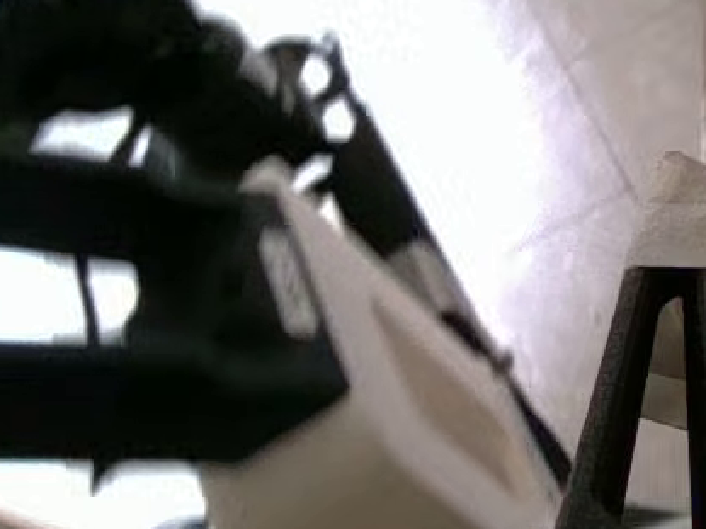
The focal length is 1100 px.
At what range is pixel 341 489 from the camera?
0.340 metres

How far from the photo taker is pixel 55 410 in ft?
1.014

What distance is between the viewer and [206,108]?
2.244ft

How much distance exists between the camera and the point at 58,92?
2.059 ft

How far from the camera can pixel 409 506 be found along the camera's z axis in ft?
1.155

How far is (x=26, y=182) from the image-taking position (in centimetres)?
35.7

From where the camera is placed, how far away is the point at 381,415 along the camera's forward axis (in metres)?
0.348
